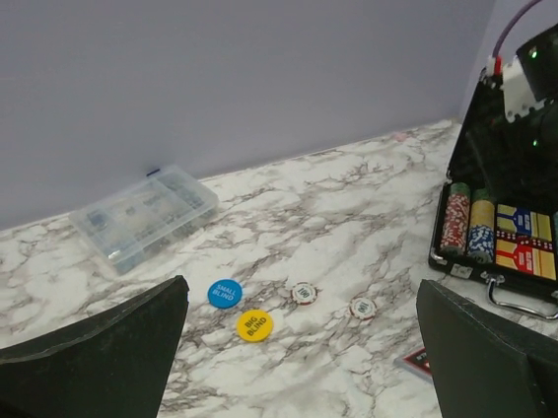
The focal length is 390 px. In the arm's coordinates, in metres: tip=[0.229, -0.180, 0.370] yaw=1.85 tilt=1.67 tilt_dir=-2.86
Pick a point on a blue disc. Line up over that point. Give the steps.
Blue disc: at (224, 293)
Where the gripper would land: below the image
Error right in the image ≈ -0.112 m
Error up in the image ≈ 0.259 m
Image right, in the arm's axes = (cos(yaw), sin(yaw)) = (cos(1.85), sin(1.85)) = (-0.276, 0.961)
Image up, in the arm's axes = (-sin(yaw), cos(yaw)) = (-0.961, -0.276)
Move = error right · image right + error up · image up = -0.112 · (-0.276, 0.961) + 0.259 · (-0.961, -0.276) = (-0.218, -0.179) m
New position = tip + move = (0.229, -0.180) + (-0.218, -0.179) = (0.011, -0.359) m
Length of the move = √((-0.218)² + (-0.179)²) = 0.282 m
Already lined up (within 0.02 m)? 0.282 ≥ 0.02, so no
